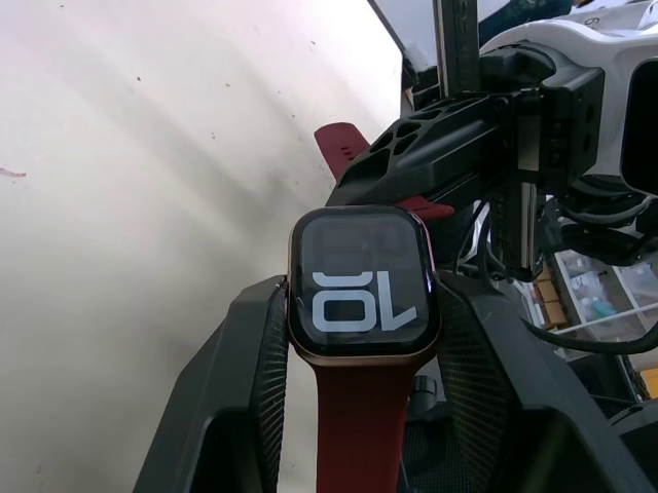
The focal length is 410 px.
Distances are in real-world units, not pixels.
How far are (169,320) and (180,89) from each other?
0.106 m

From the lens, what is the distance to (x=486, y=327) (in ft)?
0.223

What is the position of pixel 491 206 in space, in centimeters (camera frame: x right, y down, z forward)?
(6.4, -1.5, 15.4)

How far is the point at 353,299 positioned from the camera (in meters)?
0.088

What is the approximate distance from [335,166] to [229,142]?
0.064 metres

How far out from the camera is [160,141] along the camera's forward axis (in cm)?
15.9

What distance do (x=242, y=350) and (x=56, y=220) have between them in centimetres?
8.6

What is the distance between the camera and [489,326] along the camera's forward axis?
2.69 inches

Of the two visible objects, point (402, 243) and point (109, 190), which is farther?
point (109, 190)

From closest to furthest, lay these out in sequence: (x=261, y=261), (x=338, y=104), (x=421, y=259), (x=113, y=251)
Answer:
(x=421, y=259) → (x=113, y=251) → (x=261, y=261) → (x=338, y=104)

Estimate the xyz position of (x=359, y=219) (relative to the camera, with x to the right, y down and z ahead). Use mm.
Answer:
(8, -7, 100)

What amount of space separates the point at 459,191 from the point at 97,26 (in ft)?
0.500

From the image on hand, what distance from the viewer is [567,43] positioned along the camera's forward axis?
0.429 feet

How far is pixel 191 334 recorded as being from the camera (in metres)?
0.135

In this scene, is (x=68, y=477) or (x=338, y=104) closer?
(x=68, y=477)

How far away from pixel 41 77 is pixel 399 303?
0.136m

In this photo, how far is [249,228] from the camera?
0.176 metres

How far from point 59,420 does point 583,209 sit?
0.304 meters

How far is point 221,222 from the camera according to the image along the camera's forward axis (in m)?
0.166

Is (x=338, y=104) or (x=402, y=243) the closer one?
(x=402, y=243)

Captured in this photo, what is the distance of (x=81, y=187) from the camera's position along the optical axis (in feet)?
0.418

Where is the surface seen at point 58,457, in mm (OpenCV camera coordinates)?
(-64, 50, 96)

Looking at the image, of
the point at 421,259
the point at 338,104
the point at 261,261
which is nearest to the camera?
the point at 421,259
